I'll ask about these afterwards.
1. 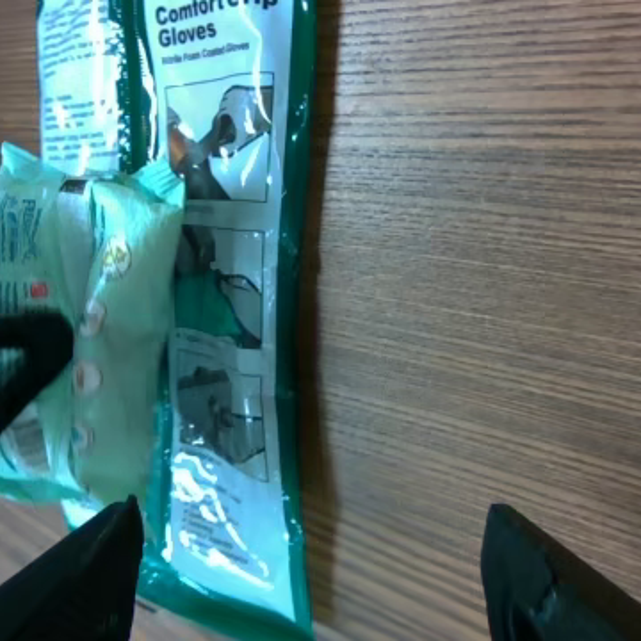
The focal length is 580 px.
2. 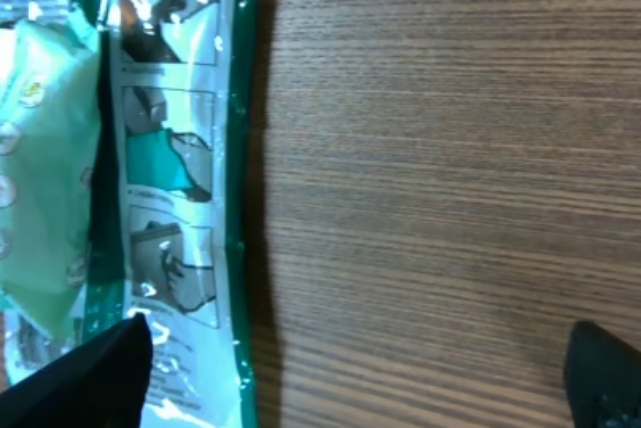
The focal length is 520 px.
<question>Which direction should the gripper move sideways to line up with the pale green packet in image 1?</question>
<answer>left</answer>
